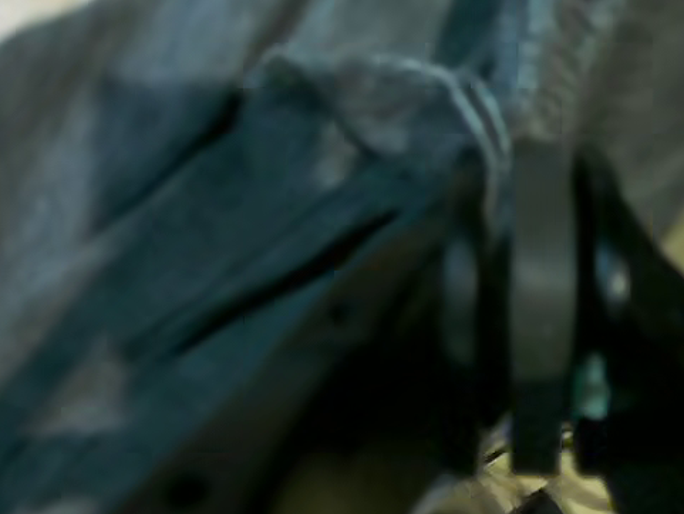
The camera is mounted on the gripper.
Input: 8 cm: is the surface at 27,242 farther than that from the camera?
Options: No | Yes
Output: Yes
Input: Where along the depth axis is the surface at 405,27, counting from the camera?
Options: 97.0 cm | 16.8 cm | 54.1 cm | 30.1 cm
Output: 16.8 cm
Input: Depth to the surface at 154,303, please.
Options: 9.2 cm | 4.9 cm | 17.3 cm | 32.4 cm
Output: 17.3 cm
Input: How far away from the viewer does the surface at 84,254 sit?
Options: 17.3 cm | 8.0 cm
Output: 17.3 cm
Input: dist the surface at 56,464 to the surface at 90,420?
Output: 1.1 cm
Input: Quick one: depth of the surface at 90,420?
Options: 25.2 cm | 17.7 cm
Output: 17.7 cm
